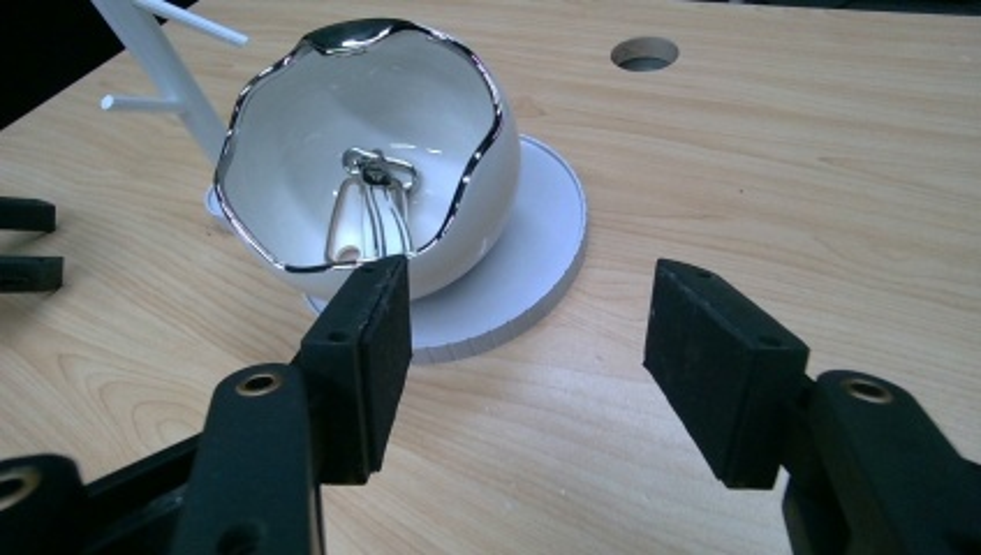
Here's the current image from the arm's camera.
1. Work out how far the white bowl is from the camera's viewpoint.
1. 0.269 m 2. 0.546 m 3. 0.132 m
1
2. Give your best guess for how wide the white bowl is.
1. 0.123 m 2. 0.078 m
1
